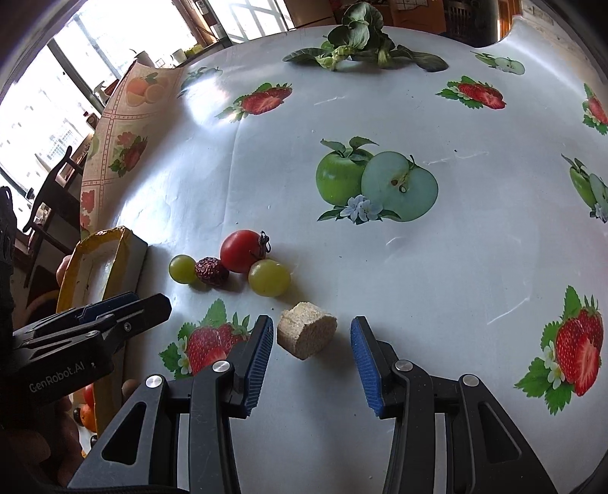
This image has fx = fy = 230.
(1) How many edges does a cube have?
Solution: A cube has twelve edges.
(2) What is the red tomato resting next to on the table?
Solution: The red tomato is next to two green grape-like fruits and a dark, wrinkled date-like fruit.
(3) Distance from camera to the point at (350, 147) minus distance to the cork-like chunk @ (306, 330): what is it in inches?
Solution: 2.5 inches
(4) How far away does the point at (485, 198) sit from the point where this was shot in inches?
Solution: 5.0 inches
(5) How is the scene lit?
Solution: Daylight from the windows at the upper left lights the scene and leaves glare on the shiny tablecloth.
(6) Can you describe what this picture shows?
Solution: A black gripper with blue-edged fingertips is poised around a rough tan chunk on a shiny fruit-print tablecloth, with small round fruits nearby, leafy greens at the far end and a box at the left.
